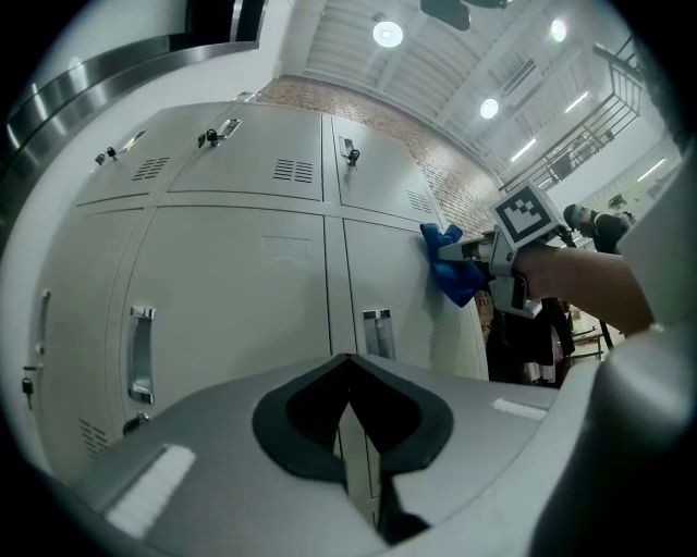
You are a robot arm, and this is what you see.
### Pixel (235, 277) or the cloth seen at (450, 269), farther from camera?
[A] the cloth seen at (450, 269) [B] pixel (235, 277)
A

### Is pixel (327, 132) nearer the camera than pixel (455, 180) is?
[A] Yes [B] No
A

### From where this photo was taken, how far away is pixel (415, 240)?
[A] 30 cm [B] 47 cm
A

### In this picture, how far from the camera is pixel (252, 356)?
[A] 6 cm [B] 22 cm [C] 15 cm [D] 9 cm
C

